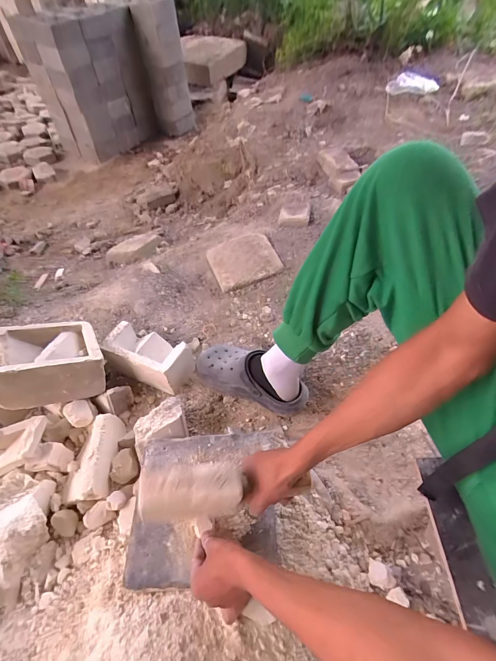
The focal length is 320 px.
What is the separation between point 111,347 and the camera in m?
0.762

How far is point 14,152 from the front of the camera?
2260 millimetres

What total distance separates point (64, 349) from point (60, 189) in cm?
181.7

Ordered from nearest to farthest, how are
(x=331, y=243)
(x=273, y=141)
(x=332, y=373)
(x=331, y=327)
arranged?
(x=331, y=243), (x=331, y=327), (x=332, y=373), (x=273, y=141)

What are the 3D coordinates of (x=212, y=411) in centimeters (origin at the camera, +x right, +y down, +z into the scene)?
(-8.4, 19.9, 73.0)

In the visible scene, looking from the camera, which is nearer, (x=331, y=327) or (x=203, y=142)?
(x=331, y=327)

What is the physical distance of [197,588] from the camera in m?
0.381

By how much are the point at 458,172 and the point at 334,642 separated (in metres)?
0.478

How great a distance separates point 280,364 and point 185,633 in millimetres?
446

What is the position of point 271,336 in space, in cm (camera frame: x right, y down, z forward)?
(6.1, 2.8, 86.0)

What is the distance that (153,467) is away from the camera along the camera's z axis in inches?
22.24

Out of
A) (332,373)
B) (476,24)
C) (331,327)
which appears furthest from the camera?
(476,24)

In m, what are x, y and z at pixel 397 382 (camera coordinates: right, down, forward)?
(0.174, 0.065, 0.368)

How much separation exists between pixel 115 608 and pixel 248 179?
152.7 cm

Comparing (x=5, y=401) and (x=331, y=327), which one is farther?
(x=5, y=401)

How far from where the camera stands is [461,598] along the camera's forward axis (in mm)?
378

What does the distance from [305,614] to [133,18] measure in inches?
115.40

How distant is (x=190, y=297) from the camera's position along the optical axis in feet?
3.288

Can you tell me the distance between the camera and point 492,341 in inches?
12.26

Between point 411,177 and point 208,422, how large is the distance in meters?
0.578

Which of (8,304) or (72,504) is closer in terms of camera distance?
(72,504)

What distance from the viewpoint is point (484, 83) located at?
67.99 inches

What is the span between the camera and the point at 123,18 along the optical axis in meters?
2.044
